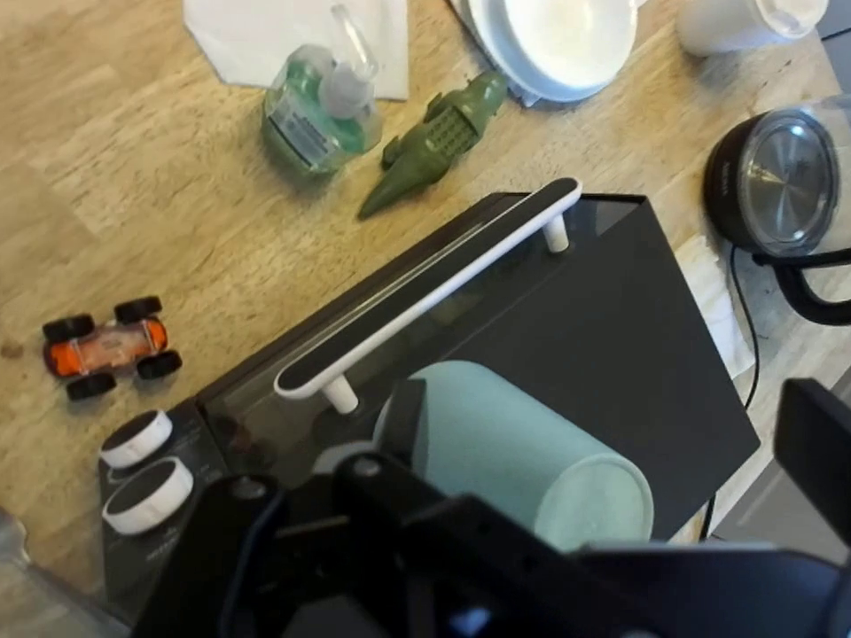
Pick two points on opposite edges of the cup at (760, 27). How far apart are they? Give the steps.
True span ≈ 13.0 cm
Endpoints: (676, 27), (814, 27)
Span in the image = 814 - 676 = 138 px
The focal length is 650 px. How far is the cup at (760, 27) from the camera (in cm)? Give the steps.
Distance = focal length × true span / span in the image = 650 × 13.0 / 138 = 61.2 cm
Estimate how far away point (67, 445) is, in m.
0.45
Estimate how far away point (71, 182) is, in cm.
43.6
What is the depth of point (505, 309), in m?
0.36
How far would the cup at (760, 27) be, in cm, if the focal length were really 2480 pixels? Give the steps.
Distance = focal length × true span / span in the image = 2480 × 13.0 / 138 = 233.6 cm
